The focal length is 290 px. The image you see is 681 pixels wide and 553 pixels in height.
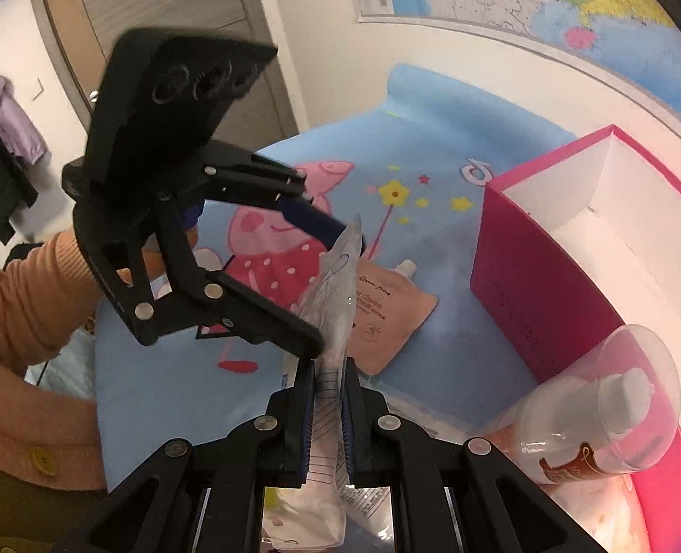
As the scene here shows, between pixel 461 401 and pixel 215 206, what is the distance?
0.305m

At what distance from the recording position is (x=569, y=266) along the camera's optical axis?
0.331 feet

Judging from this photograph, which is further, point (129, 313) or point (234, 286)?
point (234, 286)

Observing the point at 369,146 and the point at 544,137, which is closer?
the point at 544,137

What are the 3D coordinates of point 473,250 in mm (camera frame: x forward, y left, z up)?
(217, -106, 21)

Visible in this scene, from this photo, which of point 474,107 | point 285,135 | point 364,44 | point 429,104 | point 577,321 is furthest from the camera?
point 285,135

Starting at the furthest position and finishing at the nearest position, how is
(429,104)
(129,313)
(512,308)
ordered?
1. (429,104)
2. (512,308)
3. (129,313)

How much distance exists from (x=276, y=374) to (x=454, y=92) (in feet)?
1.349

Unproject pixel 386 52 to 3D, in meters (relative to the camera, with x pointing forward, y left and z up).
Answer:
(0.460, -0.097, 0.454)

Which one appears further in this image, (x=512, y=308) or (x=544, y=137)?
(x=544, y=137)

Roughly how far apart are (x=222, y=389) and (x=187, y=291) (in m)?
0.115

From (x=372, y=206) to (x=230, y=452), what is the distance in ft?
0.770

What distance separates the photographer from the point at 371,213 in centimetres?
25.7

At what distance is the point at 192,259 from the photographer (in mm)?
103

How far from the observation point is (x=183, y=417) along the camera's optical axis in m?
0.170

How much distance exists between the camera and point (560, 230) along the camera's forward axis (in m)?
0.200

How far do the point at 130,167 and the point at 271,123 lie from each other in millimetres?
1336

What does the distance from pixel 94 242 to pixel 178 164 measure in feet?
0.215

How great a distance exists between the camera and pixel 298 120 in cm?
126.9

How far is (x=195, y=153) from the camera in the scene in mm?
141

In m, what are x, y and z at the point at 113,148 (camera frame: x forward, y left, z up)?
(0.080, 0.087, 0.051)

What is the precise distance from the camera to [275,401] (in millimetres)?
88

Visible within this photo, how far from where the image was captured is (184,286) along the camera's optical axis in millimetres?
96
